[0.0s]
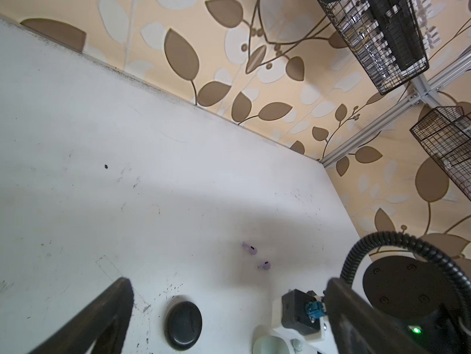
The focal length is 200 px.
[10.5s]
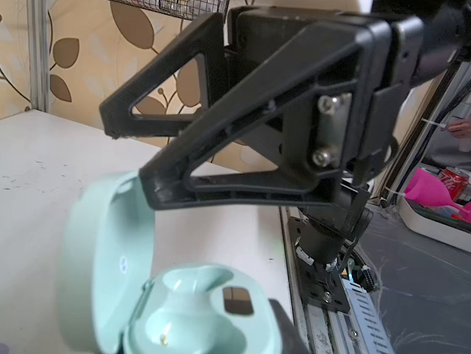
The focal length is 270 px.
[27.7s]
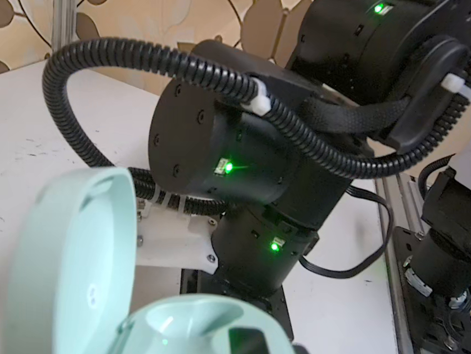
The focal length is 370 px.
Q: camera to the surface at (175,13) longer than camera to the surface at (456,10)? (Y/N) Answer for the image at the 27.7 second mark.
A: Y
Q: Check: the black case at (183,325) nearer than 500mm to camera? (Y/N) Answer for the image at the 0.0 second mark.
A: Y
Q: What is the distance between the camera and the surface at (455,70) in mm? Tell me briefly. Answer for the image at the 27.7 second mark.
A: 181mm or so.
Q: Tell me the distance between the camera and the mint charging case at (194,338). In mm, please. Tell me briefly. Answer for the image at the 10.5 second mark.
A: 71mm or so.
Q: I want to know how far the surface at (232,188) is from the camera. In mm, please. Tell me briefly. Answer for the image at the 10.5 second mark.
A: Roughly 99mm.
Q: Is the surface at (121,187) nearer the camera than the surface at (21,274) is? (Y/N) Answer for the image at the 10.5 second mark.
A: Y
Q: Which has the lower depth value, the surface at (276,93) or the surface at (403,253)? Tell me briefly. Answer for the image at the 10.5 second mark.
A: Going with the surface at (276,93).
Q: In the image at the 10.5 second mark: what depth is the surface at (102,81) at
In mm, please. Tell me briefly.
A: 719mm or so.
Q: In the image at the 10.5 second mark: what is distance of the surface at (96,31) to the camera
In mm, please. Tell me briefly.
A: The depth is 666mm.
